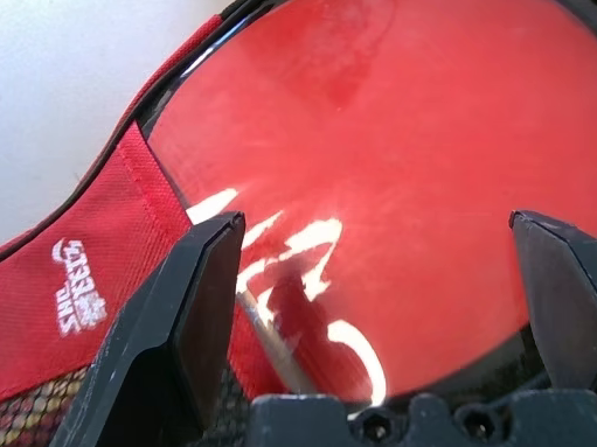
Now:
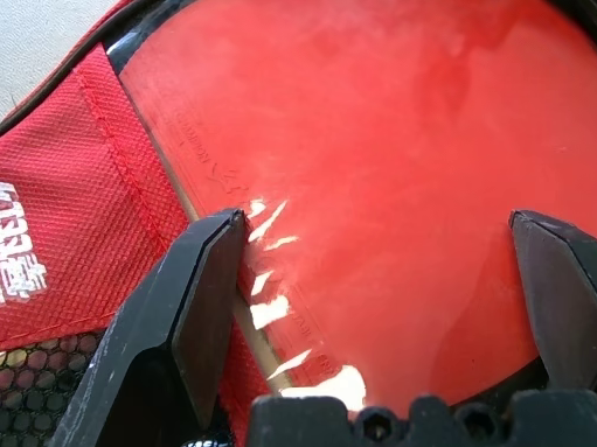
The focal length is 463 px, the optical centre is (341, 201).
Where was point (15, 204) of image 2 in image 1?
[82, 255]
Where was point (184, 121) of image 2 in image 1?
[202, 167]
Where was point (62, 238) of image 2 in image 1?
[114, 276]
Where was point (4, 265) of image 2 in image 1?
[77, 302]
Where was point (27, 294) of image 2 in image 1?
[94, 322]
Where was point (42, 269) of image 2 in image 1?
[102, 301]
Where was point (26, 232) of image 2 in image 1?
[89, 275]
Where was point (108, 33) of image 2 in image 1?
[140, 112]
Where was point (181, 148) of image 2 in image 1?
[202, 190]
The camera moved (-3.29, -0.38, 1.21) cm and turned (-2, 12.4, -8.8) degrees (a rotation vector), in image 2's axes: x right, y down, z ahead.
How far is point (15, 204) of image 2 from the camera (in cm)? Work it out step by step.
Same point in image 1: (82, 255)
Lens distortion: small
With the camera's turn undone = (82, 255) rotated by (2, -12.4, 8.8) degrees = (-74, 191)
Disparity in x = -74 - 15 = -89 px
Pixels from centre = -74 - 341 = -415 px
Depth = (focal length · move right - pixels from centre · move ahead) / disparity = (463 · (-3.29) - (-415) · 1.21) / (-89) = (-1523.27 - (-502.15)) / (-89) = -1021.12 / (-89) = 11.5 cm
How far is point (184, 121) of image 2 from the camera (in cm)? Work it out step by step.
Same point in image 1: (202, 167)
Lens distortion: small
With the camera's turn undone = (202, 167) rotated by (2, -12.4, 8.8) degrees = (92, 116)
Disparity in x = 92 - 184 = -92 px
Pixels from centre = 92 - 341 = -249 px
Depth = (focal length · move right - pixels from centre · move ahead) / disparity = (463 · (-3.29) - (-249) · 1.21) / (-92) = (-1523.27 - (-301.29)) / (-92) = -1221.98 / (-92) = 13.3 cm
